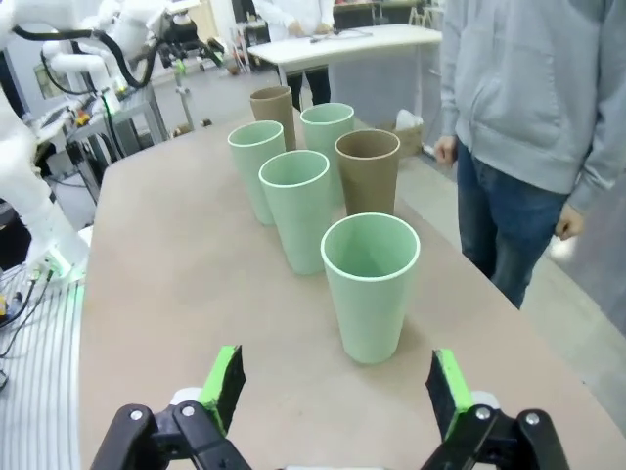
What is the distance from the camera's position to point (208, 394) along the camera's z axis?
100 millimetres

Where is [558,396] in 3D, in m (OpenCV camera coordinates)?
(0.289, 0.174, 0.311)

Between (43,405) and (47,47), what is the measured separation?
2.240 meters

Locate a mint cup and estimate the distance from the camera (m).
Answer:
(372, 284), 0.279 m

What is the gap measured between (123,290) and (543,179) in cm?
81.3

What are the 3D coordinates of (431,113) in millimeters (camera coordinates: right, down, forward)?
(1166, -1306, 3110)

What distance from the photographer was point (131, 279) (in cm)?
55.7

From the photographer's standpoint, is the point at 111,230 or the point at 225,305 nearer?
the point at 225,305

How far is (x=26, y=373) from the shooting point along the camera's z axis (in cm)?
57.8

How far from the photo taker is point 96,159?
2.257 metres

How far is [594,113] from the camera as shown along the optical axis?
0.454 m

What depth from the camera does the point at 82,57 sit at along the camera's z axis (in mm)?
1719

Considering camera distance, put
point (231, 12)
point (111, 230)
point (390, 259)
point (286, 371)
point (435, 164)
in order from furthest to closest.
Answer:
point (231, 12) → point (435, 164) → point (111, 230) → point (286, 371) → point (390, 259)

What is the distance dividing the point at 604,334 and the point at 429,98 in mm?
2990

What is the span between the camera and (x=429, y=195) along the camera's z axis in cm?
215.1

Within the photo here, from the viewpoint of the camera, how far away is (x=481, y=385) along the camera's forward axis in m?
0.347

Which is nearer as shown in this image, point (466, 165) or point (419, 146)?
point (466, 165)

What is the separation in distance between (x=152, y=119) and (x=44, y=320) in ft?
6.011
